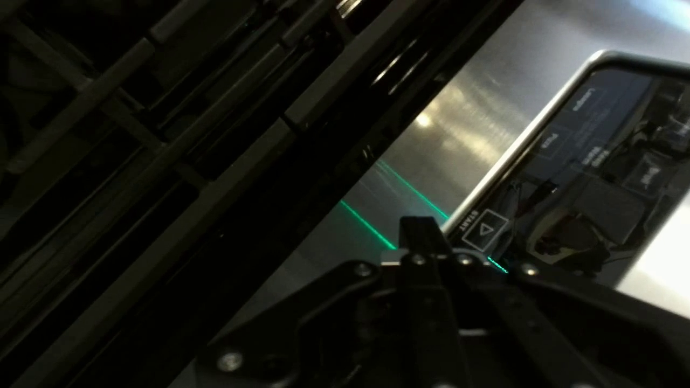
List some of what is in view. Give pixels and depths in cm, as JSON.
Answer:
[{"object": "START button", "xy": [485, 230], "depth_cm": 18.2}, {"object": "panel", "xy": [464, 119], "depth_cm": 21.8}]

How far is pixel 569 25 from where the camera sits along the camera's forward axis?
0.219 metres

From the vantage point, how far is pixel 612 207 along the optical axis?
0.164 metres

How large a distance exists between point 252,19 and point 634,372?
0.274m

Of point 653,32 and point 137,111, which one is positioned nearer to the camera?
point 653,32

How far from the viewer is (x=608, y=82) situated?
7.56 inches

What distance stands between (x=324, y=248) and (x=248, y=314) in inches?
2.14

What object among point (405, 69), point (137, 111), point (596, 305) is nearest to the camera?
point (596, 305)

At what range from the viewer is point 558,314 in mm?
111

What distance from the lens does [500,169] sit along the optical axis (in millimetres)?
191

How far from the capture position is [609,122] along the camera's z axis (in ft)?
0.595

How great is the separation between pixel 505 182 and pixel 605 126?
5.0cm

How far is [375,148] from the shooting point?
320 millimetres

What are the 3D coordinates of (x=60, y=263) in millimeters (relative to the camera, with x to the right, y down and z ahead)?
(-176, 42, 243)

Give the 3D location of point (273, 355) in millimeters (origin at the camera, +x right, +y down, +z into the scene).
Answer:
(-16, 35, 88)

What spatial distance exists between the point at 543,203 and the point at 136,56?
22.3cm

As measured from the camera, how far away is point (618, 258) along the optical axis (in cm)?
15.6

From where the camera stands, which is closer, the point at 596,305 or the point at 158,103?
the point at 596,305
